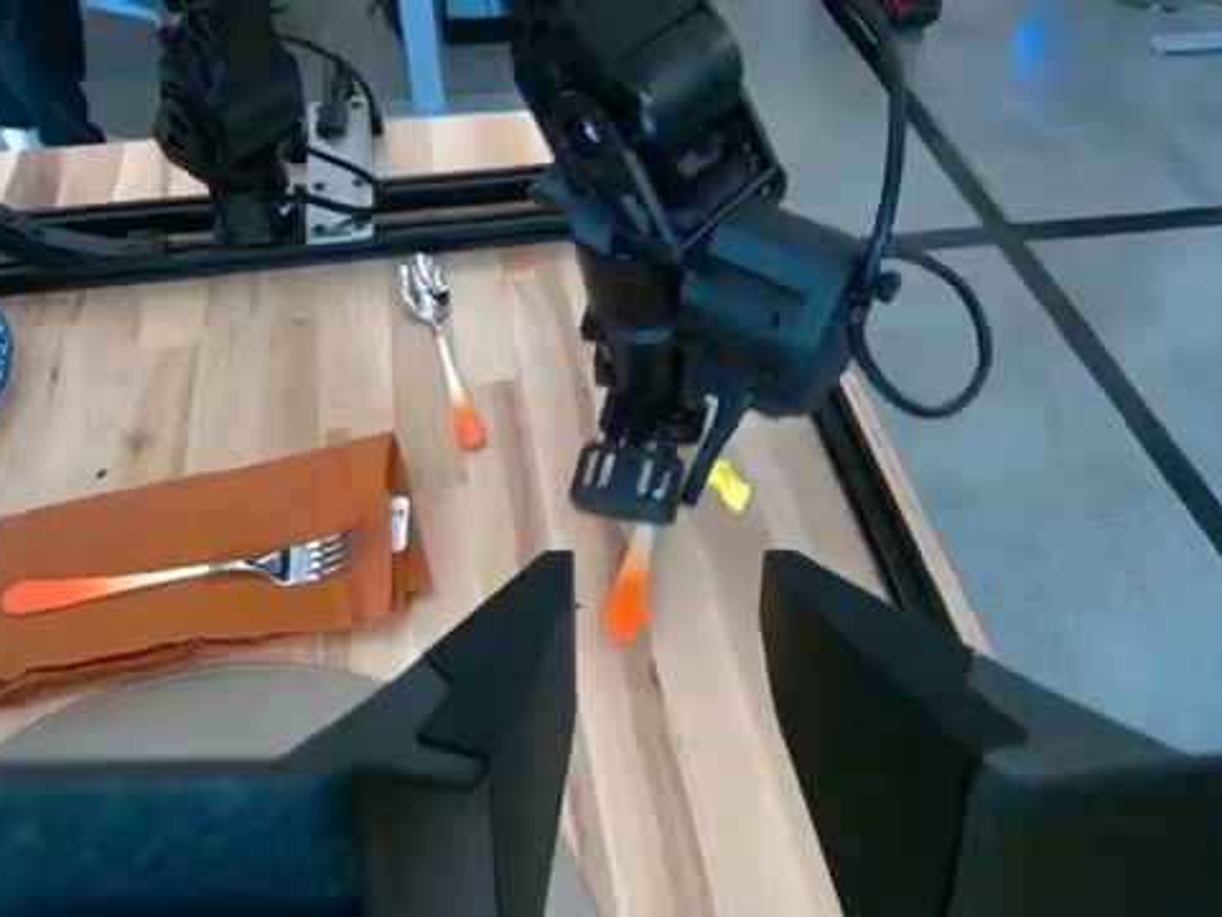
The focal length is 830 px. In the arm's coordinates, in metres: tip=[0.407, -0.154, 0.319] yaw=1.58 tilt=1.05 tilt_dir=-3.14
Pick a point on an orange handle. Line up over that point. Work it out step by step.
Orange handle: at (627, 604)
Going straight down, the gripper lands: below the picture
Error right in the picture ≈ 0.014 m
Error up in the picture ≈ 0.166 m
Picture right, in the arm's axes = (cos(yaw), sin(yaw)) = (cos(1.58), sin(1.58)) = (-0.009, 1.000)
Picture up, in the arm's axes = (-sin(yaw), cos(yaw)) = (-1.000, -0.009)
Move = error right · picture right + error up · picture up = 0.014 · (-0.009, 1.000) + 0.166 · (-1.000, -0.009) = (-0.166, 0.013) m
New position = tip + move = (0.407, -0.154) + (-0.166, 0.013) = (0.241, -0.141) m
Distance to move = √((-0.166)² + 0.013²) = 0.167 m
Lined up already (within 0.02 m)? 0.167 ≥ 0.02, so no
